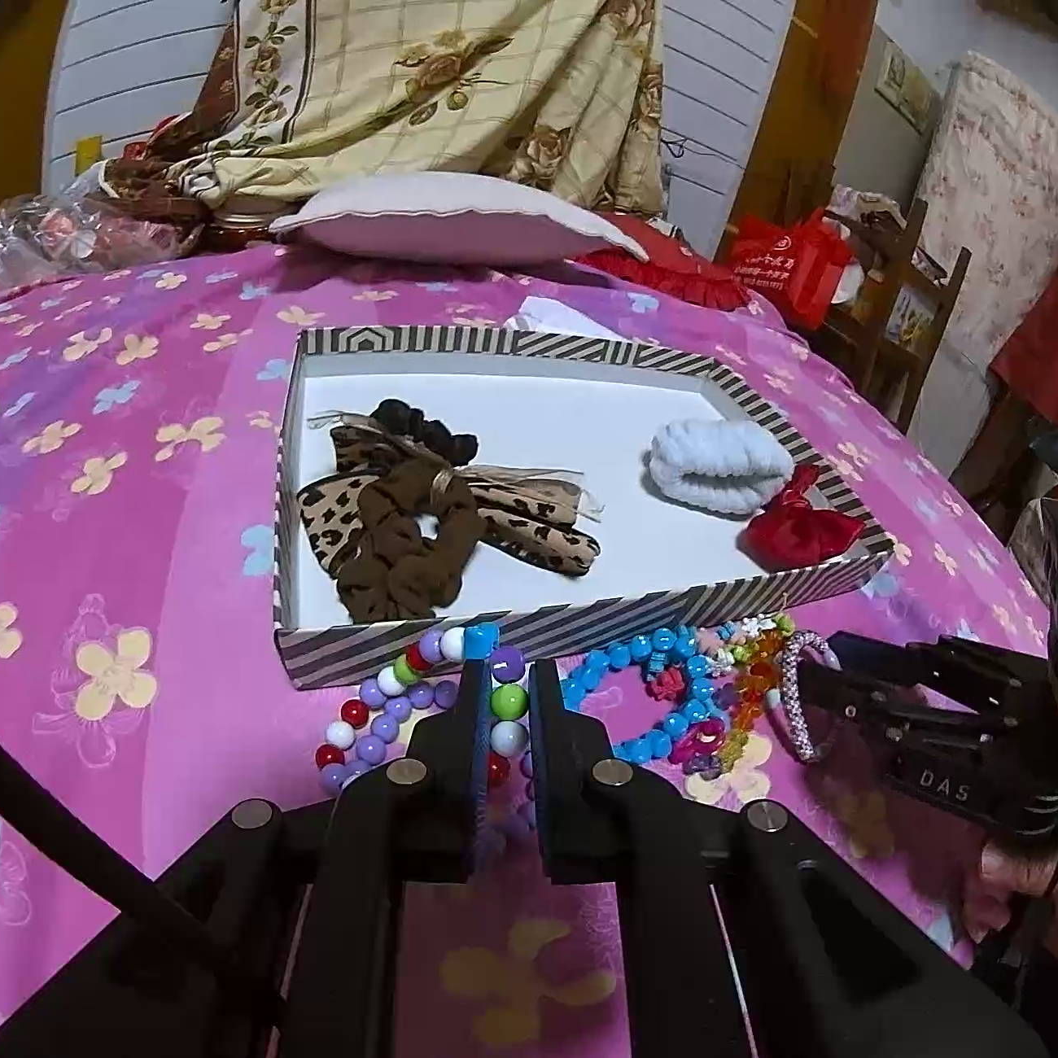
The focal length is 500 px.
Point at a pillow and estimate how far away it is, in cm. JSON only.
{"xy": [441, 218], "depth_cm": 41.9}
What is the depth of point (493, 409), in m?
0.305
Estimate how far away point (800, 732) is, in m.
0.173
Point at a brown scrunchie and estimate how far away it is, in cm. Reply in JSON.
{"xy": [400, 574], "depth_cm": 17.7}
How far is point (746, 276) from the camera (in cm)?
110.0
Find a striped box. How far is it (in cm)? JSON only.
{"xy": [338, 655], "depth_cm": 14.7}
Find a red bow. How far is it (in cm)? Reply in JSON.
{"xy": [789, 534], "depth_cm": 25.3}
